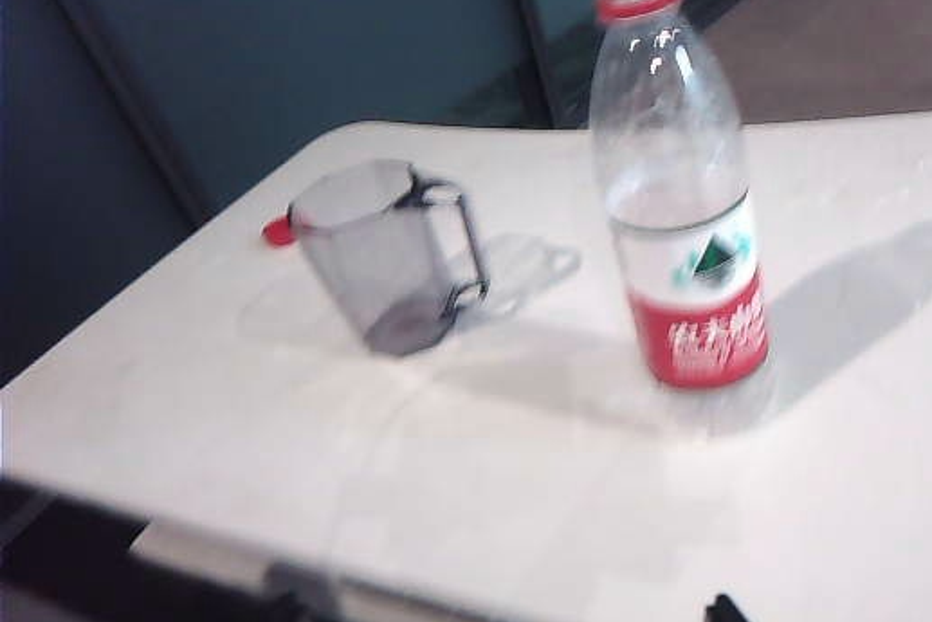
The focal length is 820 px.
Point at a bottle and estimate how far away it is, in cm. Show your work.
Pixel: (662, 110)
Edge pixels: (598, 176), (741, 154)
Size in pixels = sqrt((741 - 598)**2 + (176 - 154)**2) = 145 px
Real size ~ 5.9 cm
Distance from the camera = focal length * real size / size in pixels = 820 * 5.9 / 145 = 33.4 cm
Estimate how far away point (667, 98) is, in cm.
31.5
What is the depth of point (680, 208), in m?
0.329
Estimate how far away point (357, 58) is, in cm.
172.1
